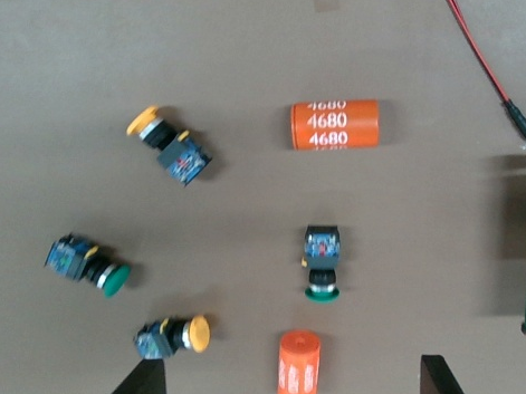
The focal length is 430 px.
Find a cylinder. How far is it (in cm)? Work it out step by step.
Location: (298, 372)
Endpoints: (278, 370), (317, 372)
Size in the image = sqrt((317 - 278)^2 + (372 - 370)^2) = 39 px
Actual size ≈ 4.4 cm
Depth = focal length * actual size / size in the image = 430 * 4.4 / 39 = 48.5 cm
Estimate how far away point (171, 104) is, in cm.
43.3
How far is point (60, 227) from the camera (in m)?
0.48
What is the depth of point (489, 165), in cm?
44.2
